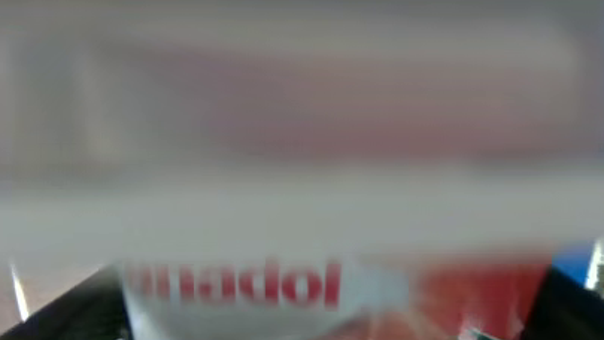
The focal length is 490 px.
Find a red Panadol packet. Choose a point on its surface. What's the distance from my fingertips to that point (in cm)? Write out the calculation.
Where the fingertips would meet: pixel (312, 275), depth ≈ 9.5 cm
Red Panadol packet: pixel (378, 313), depth ≈ 6.8 cm
Forward = object depth - fingertip depth = 6.8 - 9.5 = -2.7 cm
Right of the fingertips ≈ 0.9 cm
Down from the fingertips ≈ -0.4 cm
Straight-line distance = √(forward² + right² + down²) = √((-2.7)² + 0.9² + (-0.4)²) = 2.9 cm
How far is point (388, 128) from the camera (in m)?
0.109
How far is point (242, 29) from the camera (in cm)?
10.2
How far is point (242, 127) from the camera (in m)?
0.107
